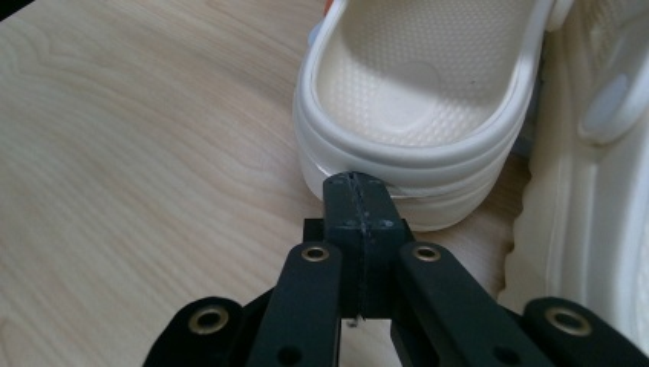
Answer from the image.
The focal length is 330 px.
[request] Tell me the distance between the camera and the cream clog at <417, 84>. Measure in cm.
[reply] 13.8
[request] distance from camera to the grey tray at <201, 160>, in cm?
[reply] Can't see any grey tray
